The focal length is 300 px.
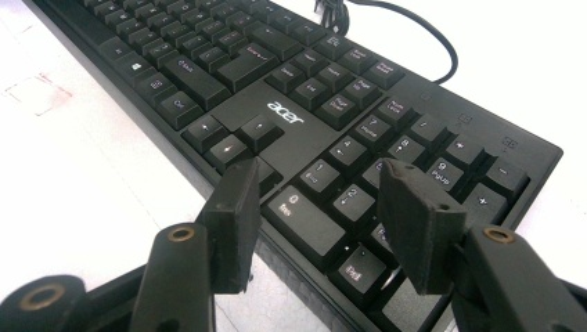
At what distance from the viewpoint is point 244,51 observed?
7.26 inches

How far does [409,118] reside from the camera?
155mm

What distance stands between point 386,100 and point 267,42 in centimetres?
8.4

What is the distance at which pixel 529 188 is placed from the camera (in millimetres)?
131

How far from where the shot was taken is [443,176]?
13.3 centimetres

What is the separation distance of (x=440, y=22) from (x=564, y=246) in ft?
0.62

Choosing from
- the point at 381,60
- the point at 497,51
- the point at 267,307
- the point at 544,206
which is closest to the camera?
the point at 267,307

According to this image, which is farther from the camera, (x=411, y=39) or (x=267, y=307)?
(x=411, y=39)

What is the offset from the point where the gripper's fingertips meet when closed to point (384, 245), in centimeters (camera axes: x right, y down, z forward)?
(2.5, 2.3, 0.0)

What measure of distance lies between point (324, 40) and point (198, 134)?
3.92 inches

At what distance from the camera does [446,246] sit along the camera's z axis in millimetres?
70

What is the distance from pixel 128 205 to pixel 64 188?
0.04 metres

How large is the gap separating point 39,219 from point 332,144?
0.476 ft

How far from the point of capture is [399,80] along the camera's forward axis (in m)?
0.17

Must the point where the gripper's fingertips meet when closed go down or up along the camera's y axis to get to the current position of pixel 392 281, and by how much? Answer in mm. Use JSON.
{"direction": "down", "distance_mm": 36}

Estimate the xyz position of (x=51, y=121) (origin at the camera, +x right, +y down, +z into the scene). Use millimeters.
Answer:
(-147, -27, 182)

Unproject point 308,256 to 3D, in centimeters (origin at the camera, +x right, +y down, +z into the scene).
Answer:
(0.6, 3.5, 11.6)

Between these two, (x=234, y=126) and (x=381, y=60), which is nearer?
(x=234, y=126)

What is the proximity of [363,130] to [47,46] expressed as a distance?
0.25 metres

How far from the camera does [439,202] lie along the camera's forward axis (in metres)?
0.07

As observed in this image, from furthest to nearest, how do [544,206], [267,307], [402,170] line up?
[544,206], [267,307], [402,170]

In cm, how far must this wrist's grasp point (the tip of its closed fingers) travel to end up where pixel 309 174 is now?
2.1

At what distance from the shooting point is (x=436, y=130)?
0.15m

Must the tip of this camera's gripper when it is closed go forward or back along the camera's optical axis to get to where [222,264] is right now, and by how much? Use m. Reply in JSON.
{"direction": "back", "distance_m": 0.039}

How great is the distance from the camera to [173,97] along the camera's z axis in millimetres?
163

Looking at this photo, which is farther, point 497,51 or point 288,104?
point 497,51

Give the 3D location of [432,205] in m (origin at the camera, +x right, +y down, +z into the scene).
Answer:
(0.033, 0.009, 0.070)
